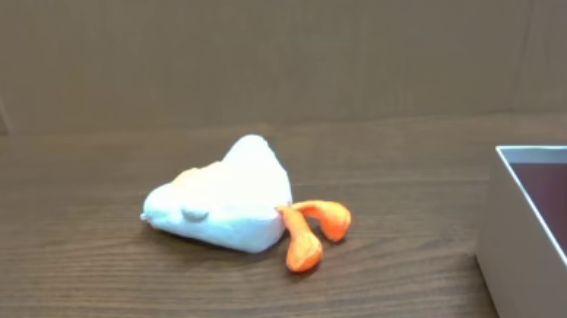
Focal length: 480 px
The distance between the lens and the spot at pixel 323,210 is 38.6cm.
The distance of the spot at pixel 323,210 from the spot at pixel 551,220 is about 15.7cm.
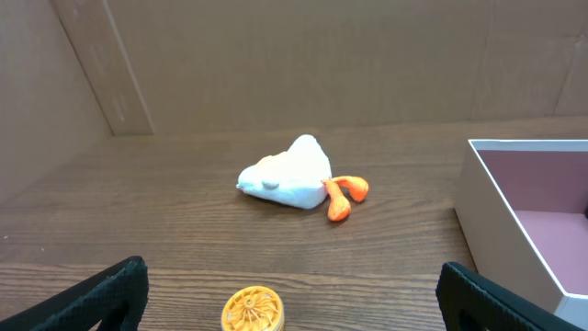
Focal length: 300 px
The distance between the lens and the spot at pixel 412,227 is 34.0cm.
The distance of the spot at pixel 57,178 from the spot at pixel 486,182 is about 66.0cm.
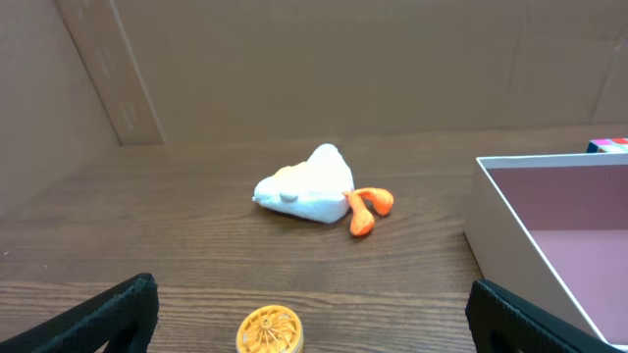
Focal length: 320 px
The distance between the lens and the spot at pixel 36,102 is 52.8cm.
The distance of the spot at pixel 420,20 from the spot at pixel 480,255 is about 37.9cm.
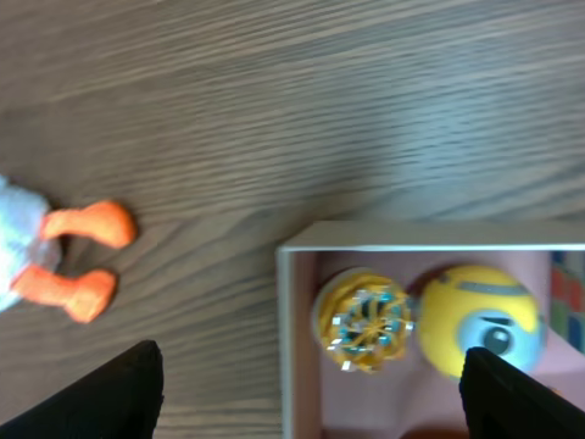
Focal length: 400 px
The distance between the lens and the spot at pixel 206,228 is 24.8cm.
The distance of the spot at pixel 386,304 from the spot at pixel 584,148 is about 13.5cm.
